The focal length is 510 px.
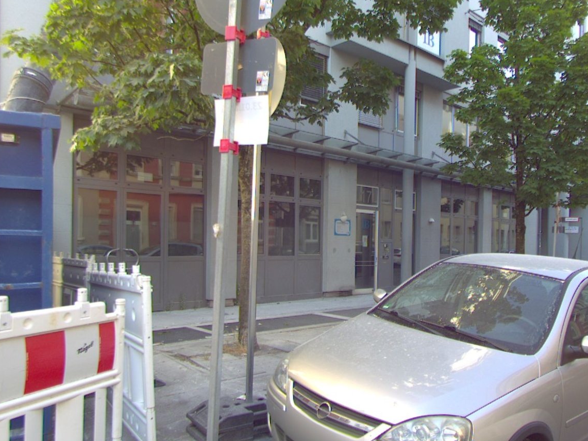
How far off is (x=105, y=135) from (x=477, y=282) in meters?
3.85

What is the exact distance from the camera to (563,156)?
1059 centimetres

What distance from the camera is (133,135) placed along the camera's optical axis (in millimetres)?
9847

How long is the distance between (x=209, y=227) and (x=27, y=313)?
7.62 metres

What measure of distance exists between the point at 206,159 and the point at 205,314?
316 centimetres

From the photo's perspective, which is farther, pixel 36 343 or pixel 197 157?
pixel 197 157

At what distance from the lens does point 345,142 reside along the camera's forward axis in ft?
40.1

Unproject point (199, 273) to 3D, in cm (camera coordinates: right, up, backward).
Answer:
(-196, -106, -1067)

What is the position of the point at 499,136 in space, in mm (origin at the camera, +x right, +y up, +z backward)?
(3913, 1533, -9747)

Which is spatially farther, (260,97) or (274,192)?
(274,192)

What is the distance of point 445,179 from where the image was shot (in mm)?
16732

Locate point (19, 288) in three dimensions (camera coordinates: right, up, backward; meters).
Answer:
(-1.67, -0.40, -3.14)

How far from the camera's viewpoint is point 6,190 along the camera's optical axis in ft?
10.3

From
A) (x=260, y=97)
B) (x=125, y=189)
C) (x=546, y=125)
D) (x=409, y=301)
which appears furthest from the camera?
(x=546, y=125)

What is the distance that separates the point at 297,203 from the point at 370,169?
290 cm

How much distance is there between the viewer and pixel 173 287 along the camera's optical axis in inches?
405

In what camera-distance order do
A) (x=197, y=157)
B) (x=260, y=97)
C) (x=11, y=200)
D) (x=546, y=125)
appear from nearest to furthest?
(x=260, y=97), (x=11, y=200), (x=197, y=157), (x=546, y=125)

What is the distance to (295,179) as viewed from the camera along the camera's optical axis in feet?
40.6

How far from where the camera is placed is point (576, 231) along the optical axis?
27546 mm

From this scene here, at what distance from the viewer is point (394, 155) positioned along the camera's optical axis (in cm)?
1312

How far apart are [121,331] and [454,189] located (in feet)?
41.2

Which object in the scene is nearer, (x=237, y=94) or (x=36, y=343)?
(x=237, y=94)

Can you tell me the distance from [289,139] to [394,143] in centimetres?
533
